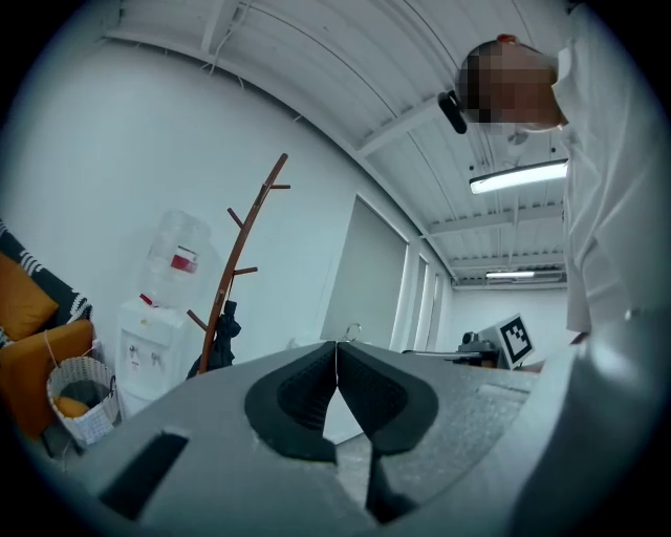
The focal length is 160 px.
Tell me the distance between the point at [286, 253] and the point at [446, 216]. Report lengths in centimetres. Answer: Approximately 258.4 centimetres.
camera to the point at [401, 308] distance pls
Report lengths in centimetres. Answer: Approximately 244.9 centimetres.
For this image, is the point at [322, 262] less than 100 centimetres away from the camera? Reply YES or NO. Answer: NO.
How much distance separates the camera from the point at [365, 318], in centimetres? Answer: Approximately 189.1 centimetres.
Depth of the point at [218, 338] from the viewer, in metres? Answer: Approximately 0.448 metres.
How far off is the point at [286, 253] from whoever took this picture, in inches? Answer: Approximately 46.4 inches.
